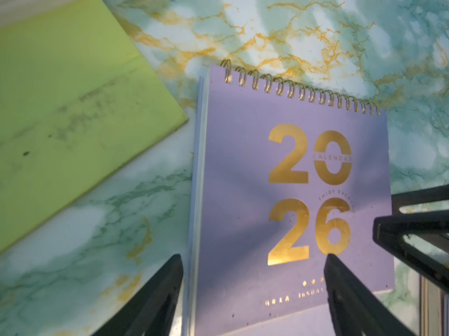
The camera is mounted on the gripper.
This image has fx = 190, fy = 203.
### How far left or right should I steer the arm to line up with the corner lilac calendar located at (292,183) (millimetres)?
right: 28 millimetres

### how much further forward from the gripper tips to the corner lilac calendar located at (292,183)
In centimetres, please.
4.2 centimetres

